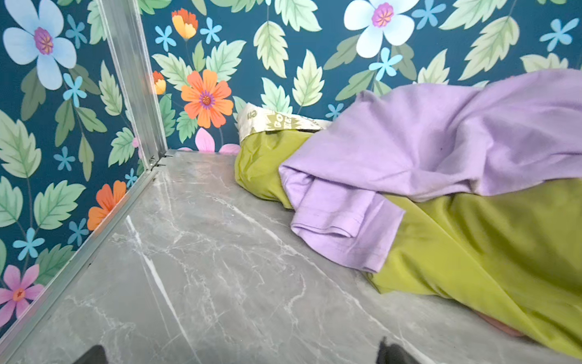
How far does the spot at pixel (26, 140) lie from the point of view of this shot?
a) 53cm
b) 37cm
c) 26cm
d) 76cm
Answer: c)
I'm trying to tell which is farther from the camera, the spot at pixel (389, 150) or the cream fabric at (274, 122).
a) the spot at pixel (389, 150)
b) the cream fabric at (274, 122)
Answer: b)
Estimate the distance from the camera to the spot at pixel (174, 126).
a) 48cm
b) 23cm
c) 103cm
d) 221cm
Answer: a)
